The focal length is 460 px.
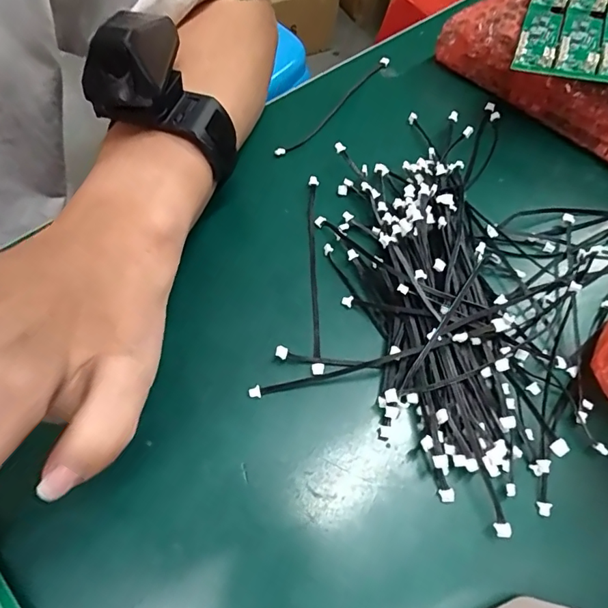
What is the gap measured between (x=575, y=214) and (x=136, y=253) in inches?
10.17

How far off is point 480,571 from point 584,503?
5.9cm

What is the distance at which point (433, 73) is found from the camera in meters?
0.346

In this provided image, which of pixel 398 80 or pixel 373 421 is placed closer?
pixel 373 421

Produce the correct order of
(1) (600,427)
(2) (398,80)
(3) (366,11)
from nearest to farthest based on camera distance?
(1) (600,427)
(2) (398,80)
(3) (366,11)

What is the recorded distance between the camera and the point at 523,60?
279 millimetres

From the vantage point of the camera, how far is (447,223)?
25.3cm

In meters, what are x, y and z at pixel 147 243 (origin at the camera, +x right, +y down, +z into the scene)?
(-0.067, -0.026, 0.197)

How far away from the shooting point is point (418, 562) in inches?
7.88

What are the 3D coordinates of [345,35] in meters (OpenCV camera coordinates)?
(0.142, -0.922, 1.565)

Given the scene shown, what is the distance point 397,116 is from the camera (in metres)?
0.324

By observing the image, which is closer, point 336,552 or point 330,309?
point 336,552

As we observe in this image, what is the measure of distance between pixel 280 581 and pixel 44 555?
0.340ft

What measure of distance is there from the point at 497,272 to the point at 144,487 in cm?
22.0

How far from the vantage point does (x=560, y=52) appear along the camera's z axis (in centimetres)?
27.8

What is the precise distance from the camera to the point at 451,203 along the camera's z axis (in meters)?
0.256

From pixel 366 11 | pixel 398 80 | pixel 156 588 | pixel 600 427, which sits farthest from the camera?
pixel 366 11

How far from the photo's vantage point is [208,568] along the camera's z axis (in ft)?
0.659

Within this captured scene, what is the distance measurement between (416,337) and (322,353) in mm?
49

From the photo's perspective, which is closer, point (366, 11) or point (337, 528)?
point (337, 528)

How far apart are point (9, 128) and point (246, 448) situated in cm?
26.1

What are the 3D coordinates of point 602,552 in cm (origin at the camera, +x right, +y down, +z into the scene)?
(13.4, 11.1, 20.4)

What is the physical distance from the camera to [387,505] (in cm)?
21.2
